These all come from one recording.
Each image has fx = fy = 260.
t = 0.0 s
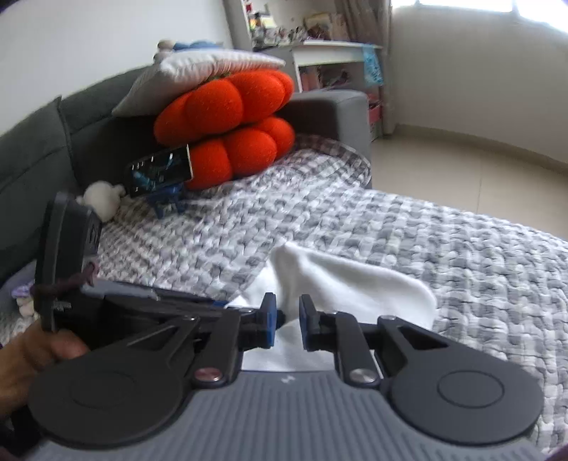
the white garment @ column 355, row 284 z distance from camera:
209 mm.
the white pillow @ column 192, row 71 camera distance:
479 mm.
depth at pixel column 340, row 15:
1438 mm.
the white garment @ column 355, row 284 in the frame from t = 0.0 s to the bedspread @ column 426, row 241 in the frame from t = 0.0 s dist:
155 mm.
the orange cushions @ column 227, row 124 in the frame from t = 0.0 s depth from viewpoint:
534 mm.
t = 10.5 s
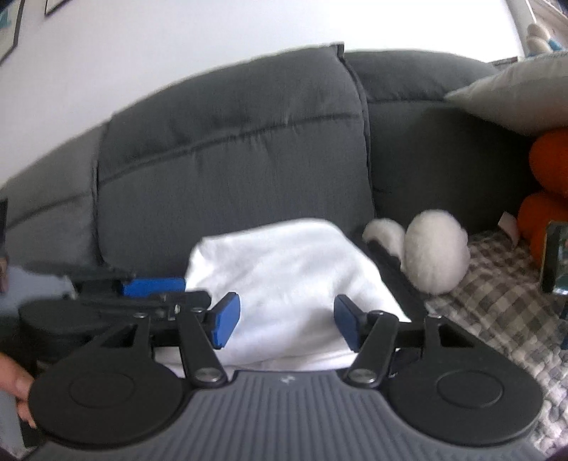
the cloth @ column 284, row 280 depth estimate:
197 mm.
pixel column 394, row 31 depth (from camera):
546 mm.
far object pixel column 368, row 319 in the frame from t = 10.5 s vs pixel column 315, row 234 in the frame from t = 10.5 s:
Pixel column 315, row 234 in the frame from t = 10.5 s.
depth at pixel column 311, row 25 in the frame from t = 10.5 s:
540 mm.
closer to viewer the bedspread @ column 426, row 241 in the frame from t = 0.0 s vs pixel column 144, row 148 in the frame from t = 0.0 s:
The bedspread @ column 426, row 241 in the frame from t = 0.0 s.
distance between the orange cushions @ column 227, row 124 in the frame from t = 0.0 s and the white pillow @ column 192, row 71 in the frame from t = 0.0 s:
157 mm.
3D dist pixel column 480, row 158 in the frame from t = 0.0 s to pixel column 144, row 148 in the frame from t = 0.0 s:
1917 mm.
